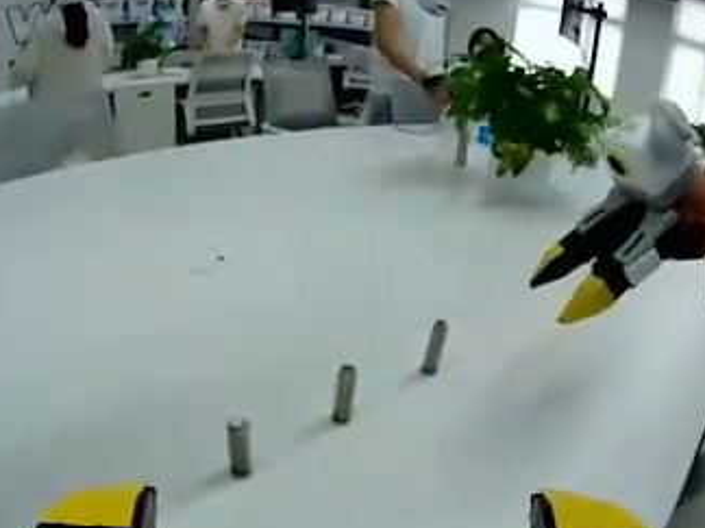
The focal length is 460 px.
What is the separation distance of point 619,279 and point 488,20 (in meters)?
6.491

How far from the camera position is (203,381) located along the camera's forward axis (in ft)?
1.282

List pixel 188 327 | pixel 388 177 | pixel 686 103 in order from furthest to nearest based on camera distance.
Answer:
pixel 686 103
pixel 388 177
pixel 188 327

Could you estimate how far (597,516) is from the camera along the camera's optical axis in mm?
84

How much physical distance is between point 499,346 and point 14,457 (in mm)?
487

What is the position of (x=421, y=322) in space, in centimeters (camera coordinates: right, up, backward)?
(7.7, -6.6, -51.0)

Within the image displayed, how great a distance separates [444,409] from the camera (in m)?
0.391

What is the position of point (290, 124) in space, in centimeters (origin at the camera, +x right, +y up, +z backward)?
(-35.9, 81.0, -257.2)

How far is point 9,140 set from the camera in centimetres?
92.4

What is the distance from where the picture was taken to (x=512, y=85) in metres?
0.811

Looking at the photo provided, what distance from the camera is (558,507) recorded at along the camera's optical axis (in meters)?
0.091

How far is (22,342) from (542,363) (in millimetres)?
563

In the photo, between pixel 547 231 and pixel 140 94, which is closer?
pixel 547 231

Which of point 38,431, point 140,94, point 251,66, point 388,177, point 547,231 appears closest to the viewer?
point 38,431

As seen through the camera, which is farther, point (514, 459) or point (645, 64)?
point (645, 64)

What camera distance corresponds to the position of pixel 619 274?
32.6cm

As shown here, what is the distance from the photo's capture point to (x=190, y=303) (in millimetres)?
496

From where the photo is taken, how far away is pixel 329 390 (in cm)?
40.0

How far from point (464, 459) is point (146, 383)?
0.934ft

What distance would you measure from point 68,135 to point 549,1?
6.009 m

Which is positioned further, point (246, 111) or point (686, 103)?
point (686, 103)

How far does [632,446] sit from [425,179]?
2.481 feet

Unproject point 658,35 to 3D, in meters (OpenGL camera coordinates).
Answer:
(3.727, 2.859, -4.216)
